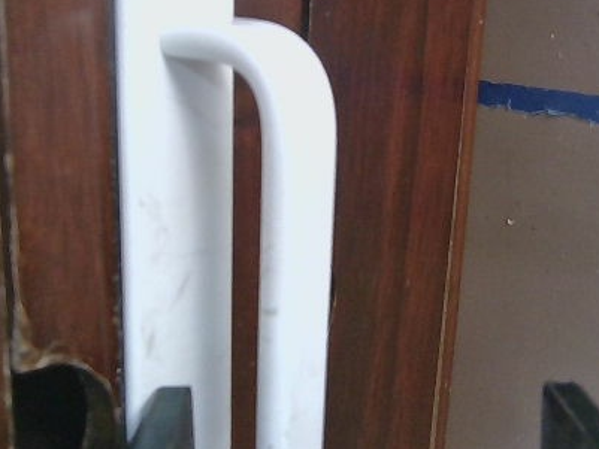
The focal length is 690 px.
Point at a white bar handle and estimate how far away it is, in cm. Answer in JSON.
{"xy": [178, 30], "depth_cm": 12.3}
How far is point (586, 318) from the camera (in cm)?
25.6
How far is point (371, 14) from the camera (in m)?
0.191
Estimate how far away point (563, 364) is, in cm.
26.3
